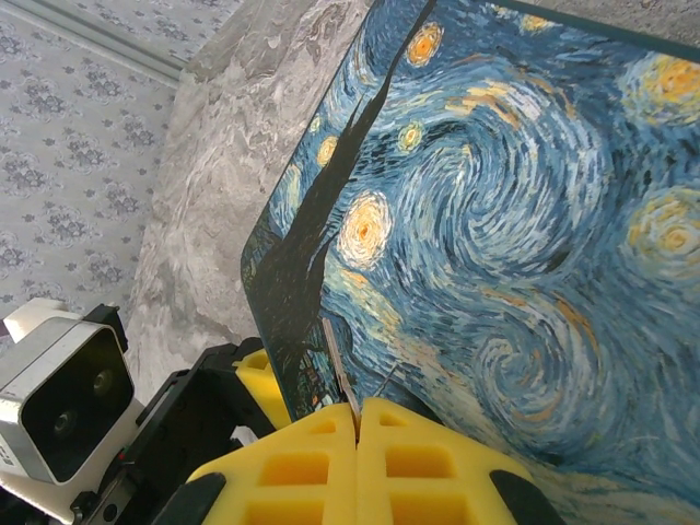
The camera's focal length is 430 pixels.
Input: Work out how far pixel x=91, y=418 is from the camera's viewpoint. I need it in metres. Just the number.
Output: 0.152
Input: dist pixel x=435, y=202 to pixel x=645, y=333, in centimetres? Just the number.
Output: 5.3
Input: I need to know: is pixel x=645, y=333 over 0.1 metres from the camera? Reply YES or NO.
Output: NO
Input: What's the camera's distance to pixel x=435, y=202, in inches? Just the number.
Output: 4.1
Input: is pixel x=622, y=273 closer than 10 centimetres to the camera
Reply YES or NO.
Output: YES
